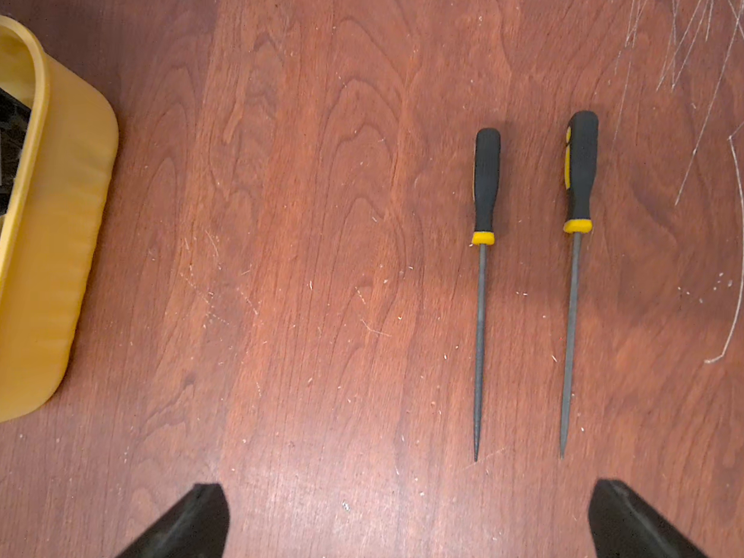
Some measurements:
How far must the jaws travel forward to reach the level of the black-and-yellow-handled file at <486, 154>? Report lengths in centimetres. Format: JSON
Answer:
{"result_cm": 16}
